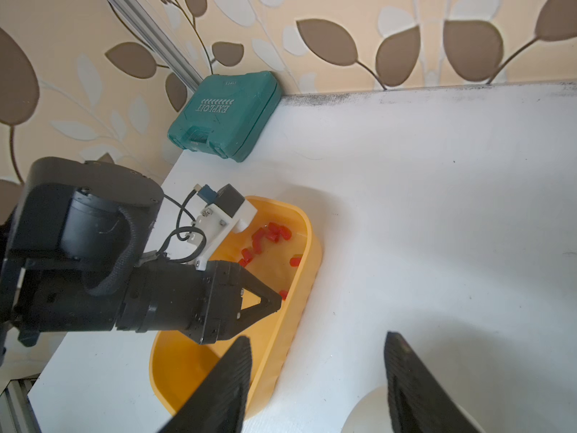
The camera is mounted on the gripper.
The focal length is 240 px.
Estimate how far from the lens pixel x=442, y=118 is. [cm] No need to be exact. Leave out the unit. 33
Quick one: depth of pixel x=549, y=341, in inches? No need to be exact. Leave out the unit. 8
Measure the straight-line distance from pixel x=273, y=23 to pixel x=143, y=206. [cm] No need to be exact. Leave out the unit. 41
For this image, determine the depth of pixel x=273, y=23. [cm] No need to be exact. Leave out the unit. 43
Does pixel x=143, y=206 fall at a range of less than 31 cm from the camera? yes
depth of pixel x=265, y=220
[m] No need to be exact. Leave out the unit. 0.40
